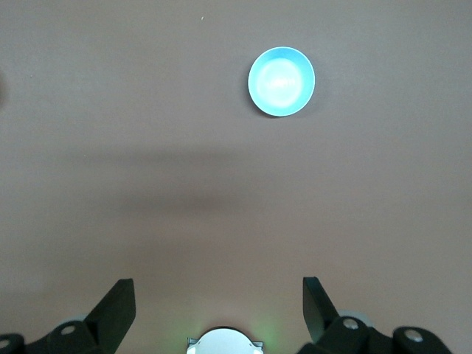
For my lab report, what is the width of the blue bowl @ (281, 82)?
roughly 123 mm
